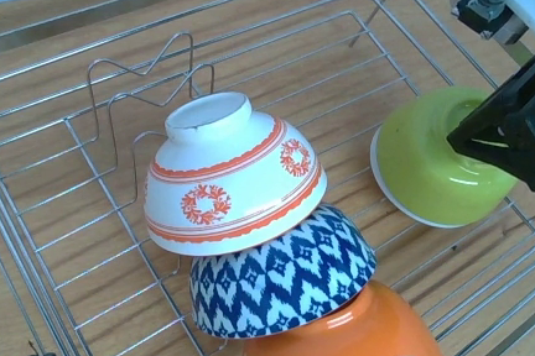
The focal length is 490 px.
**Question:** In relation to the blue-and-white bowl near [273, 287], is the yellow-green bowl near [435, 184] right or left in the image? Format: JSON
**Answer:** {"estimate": "right"}

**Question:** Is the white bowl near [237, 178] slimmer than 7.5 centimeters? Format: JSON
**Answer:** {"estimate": false}

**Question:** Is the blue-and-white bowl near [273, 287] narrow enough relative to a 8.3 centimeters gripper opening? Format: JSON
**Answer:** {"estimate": true}

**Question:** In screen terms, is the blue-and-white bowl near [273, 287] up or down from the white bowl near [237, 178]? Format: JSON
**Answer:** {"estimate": "down"}

